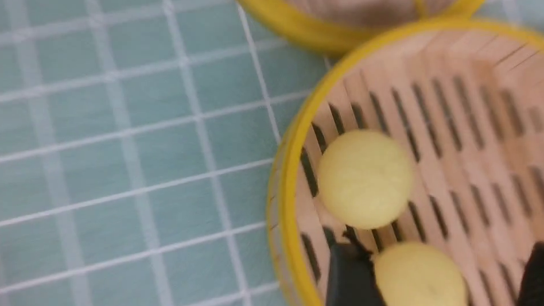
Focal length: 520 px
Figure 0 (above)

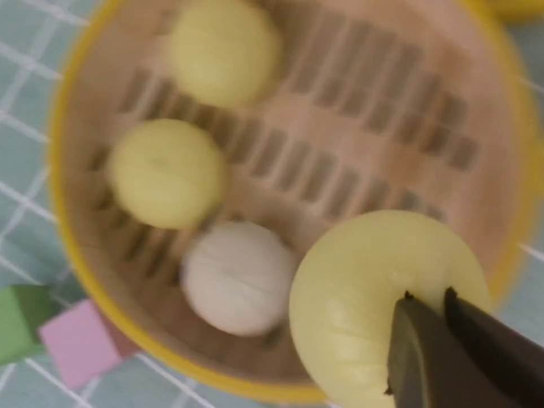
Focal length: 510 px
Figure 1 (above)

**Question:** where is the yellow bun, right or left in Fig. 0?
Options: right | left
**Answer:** right

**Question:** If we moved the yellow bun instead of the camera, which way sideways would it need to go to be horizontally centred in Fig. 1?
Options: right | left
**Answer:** right

